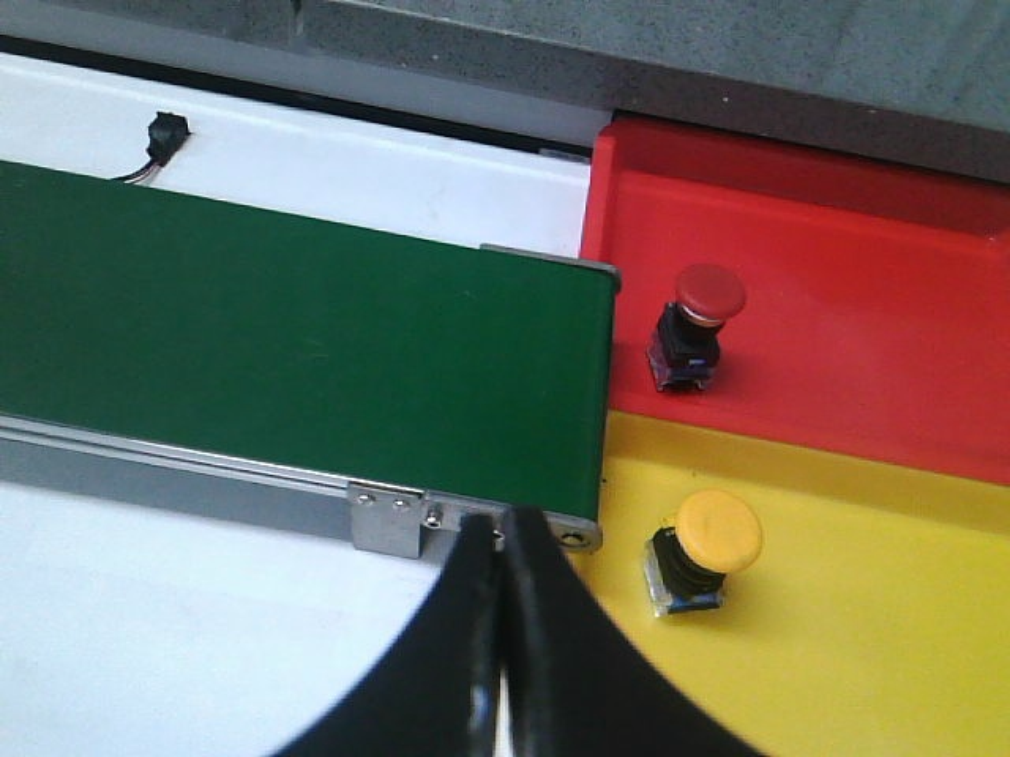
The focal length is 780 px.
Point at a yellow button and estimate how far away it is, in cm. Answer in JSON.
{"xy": [717, 527], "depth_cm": 33.6}
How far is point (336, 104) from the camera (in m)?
0.580
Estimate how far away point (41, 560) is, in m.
0.372
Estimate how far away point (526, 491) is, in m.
0.343
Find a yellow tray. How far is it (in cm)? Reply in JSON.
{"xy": [860, 639], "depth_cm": 38.7}
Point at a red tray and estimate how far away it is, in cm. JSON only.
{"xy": [868, 343], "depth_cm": 50.0}
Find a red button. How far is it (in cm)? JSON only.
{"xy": [710, 290], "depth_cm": 40.9}
